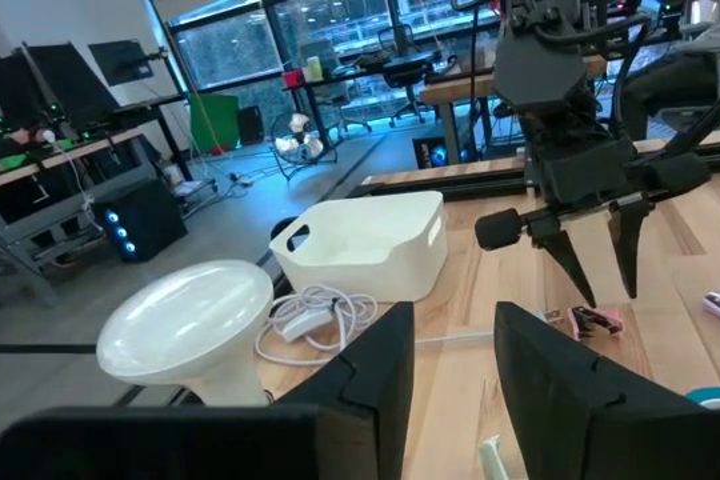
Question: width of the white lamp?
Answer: 81 mm

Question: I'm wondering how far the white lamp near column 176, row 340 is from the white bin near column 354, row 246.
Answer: 411 mm

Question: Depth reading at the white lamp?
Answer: 215 mm

